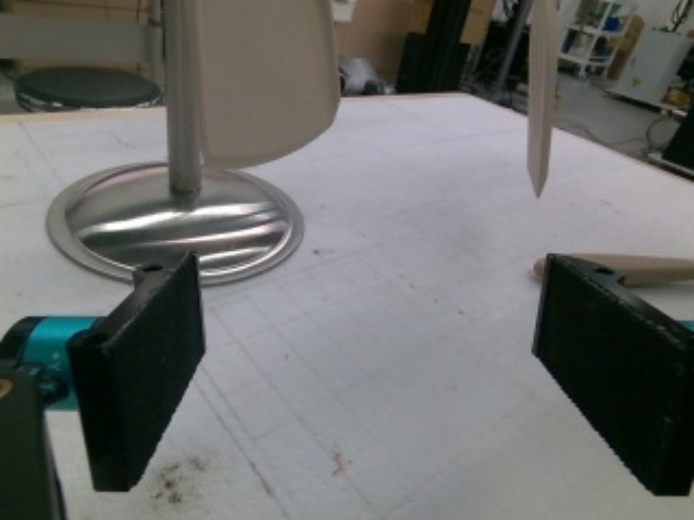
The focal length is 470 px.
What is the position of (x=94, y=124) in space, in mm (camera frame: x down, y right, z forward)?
(-113, -211, 381)

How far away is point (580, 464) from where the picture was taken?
0.193 m

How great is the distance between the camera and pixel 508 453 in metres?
0.190

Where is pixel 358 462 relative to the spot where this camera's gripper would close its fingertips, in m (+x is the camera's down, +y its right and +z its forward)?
(0.067, 0.000, 0.060)

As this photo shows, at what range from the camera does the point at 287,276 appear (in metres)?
0.260

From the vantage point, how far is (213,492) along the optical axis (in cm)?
15.3

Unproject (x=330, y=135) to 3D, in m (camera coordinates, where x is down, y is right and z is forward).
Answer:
(-0.123, -0.016, 0.463)

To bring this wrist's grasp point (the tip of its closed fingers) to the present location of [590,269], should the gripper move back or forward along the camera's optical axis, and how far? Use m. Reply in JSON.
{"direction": "back", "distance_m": 0.020}

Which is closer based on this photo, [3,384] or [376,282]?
[3,384]

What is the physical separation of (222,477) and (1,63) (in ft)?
6.936

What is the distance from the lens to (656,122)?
340.2 cm

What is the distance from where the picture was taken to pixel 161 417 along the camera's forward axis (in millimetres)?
79

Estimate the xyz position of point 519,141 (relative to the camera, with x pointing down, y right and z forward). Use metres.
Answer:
(-0.140, 0.204, 0.567)

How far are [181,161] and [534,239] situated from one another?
25.5 cm

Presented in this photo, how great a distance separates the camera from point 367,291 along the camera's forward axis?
10.37 inches

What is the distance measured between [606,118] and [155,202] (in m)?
3.966

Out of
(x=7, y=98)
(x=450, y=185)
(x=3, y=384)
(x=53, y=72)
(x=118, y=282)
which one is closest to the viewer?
(x=3, y=384)

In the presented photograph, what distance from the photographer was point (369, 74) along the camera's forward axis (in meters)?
2.654

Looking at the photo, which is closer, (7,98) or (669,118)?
(7,98)

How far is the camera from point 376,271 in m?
0.280

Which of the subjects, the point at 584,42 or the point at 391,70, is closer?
the point at 391,70

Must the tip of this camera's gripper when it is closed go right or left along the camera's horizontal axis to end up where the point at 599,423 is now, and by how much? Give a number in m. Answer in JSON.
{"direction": "right", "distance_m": 0.040}

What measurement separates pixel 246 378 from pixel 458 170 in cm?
32.3

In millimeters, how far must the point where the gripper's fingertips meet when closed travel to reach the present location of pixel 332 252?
176

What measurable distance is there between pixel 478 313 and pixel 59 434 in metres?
0.206

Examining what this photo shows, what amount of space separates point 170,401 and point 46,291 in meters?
0.170

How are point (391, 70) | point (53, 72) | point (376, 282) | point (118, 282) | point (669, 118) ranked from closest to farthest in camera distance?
point (118, 282), point (376, 282), point (53, 72), point (391, 70), point (669, 118)
